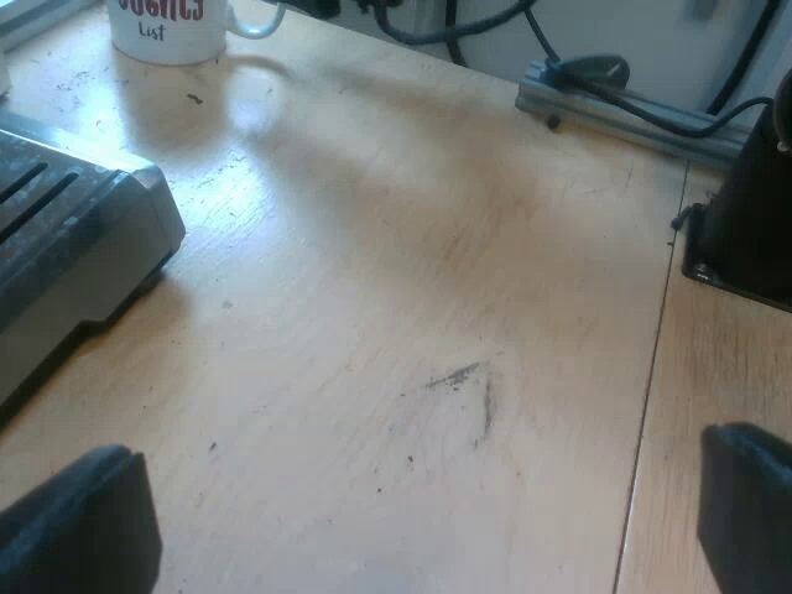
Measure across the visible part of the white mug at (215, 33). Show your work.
Physical span ≈ 11.3 cm
Opposite edges: (111, 33), (272, 33)
Span in pixels = 272 - 111 = 161 px
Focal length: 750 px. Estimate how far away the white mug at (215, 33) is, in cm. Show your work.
Distance = focal length · physical span / span in pixels = 750 · 11.3 / 161 = 52.6 cm
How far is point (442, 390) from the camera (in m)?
0.360
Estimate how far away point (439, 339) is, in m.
0.384
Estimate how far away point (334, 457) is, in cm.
32.5
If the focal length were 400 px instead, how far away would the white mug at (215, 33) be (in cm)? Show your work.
Distance = focal length · physical span / span in pixels = 400 · 11.3 / 161 = 28.1 cm
